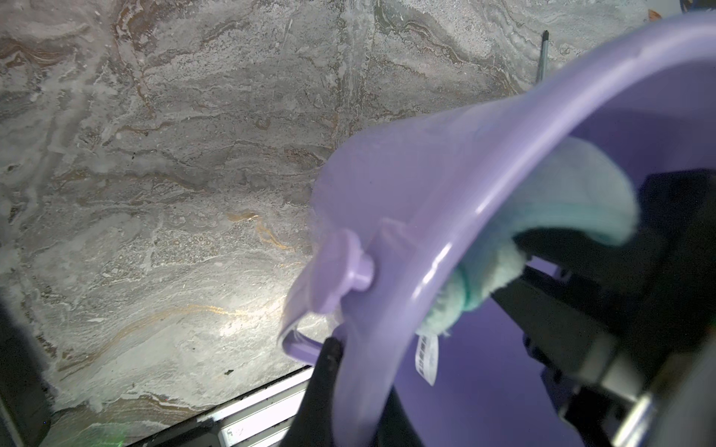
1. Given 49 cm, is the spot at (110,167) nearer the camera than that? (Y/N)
Y
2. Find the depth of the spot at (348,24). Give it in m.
0.261 m
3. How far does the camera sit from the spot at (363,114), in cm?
26.9 cm
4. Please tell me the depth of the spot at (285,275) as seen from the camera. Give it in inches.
9.9 in
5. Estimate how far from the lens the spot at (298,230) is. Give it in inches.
10.0 in
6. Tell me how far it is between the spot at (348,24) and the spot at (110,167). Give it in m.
0.255 m
